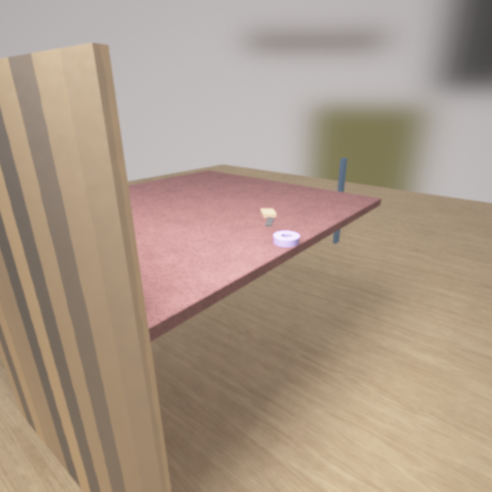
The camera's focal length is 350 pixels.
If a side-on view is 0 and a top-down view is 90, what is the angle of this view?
22 deg.
